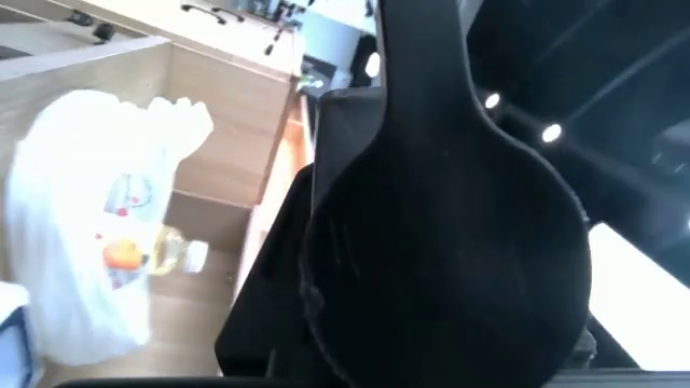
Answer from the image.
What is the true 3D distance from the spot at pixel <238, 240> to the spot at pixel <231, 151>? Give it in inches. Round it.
Just about 9 inches.

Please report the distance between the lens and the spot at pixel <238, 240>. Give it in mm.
874 millimeters from the camera.

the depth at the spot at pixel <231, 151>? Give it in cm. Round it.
Maybe 82 centimeters.

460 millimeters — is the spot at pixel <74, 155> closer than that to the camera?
Yes

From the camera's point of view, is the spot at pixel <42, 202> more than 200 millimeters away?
Yes

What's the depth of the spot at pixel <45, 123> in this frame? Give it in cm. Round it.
Around 32 centimeters.

